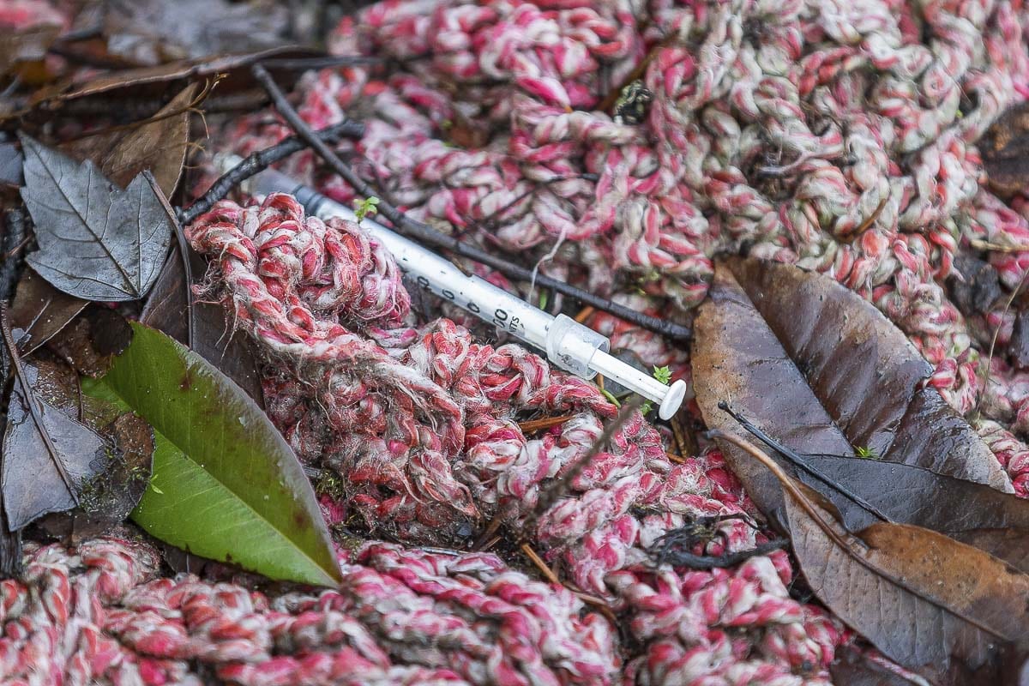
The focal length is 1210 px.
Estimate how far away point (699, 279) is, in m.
0.279
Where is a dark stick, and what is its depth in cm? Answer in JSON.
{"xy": [444, 240], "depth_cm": 28.1}
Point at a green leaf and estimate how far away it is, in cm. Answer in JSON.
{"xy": [218, 465], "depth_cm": 23.6}
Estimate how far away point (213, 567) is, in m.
0.236
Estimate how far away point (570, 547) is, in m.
0.236
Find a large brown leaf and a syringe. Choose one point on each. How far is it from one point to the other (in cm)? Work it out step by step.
Large brown leaf: at (822, 380), depth ≈ 26.3 cm
Syringe: at (483, 297), depth ≈ 27.4 cm
Gap across the image ≈ 7.6 cm
Depth gap = 27.4 − 26.3 = 1.1 cm
Total distance = √(gap across the image² + depth gap²) = √(7.6² + 1.1²) = 7.7 cm
